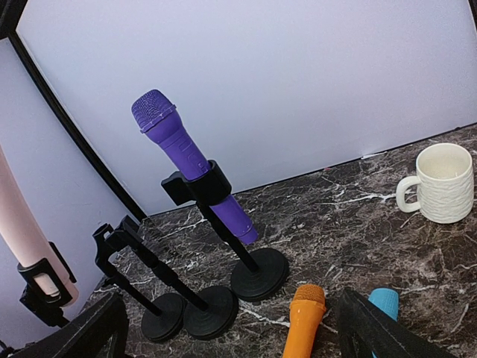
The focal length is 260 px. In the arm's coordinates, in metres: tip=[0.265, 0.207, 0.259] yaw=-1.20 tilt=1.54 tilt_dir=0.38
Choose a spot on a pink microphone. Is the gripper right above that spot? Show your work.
Pink microphone: at (21, 227)
Going straight down, the gripper lands: below the image
Offset right in the image ≈ -0.142 m
Offset up in the image ≈ 0.052 m
Image right, in the arm's axes = (cos(yaw), sin(yaw)) = (cos(-1.20), sin(-1.20)) = (0.362, -0.932)
Image up, in the arm's axes = (-sin(yaw), cos(yaw)) = (0.932, 0.362)
Move = offset right × image right + offset up × image up = -0.142 × (0.362, -0.932) + 0.052 × (0.932, 0.362) = (-0.003, 0.151) m
New position = tip + move = (0.265, 0.207) + (-0.003, 0.151) = (0.262, 0.358) m
Distance to move = √((-0.003)² + 0.151²) = 0.151 m
Lined up (within 0.02 m)? 0.151 ≥ 0.02, so no
